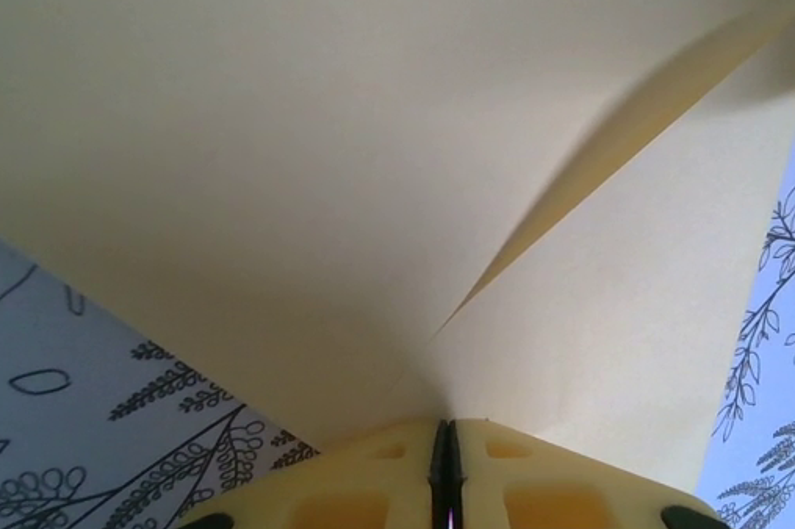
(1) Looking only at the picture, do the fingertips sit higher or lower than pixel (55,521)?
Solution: higher
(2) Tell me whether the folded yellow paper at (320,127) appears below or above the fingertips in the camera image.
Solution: above
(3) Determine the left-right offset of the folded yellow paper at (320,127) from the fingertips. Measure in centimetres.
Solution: left: 1.6 cm
